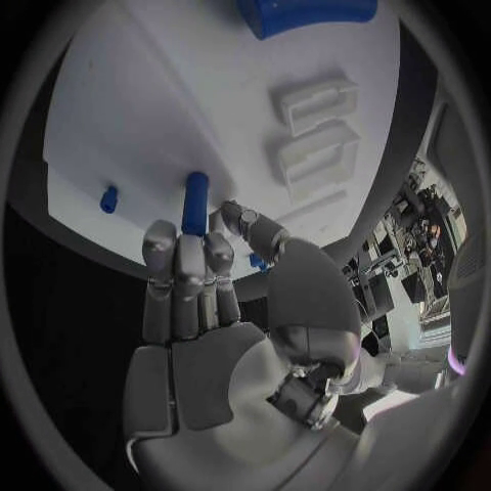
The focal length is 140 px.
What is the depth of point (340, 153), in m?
0.104
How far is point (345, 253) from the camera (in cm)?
38.3
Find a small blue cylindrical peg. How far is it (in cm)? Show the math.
Location: (194, 203)
Edges: (184, 203), (207, 205)
Apparent size = sqrt((207 - 184)^2 + (205 - 203)^2) = 23 px
True size ≈ 1.5 cm
Depth = focal length * true size / apparent size = 140 * 1.5 / 23 = 9.1 cm
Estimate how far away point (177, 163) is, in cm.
8.9
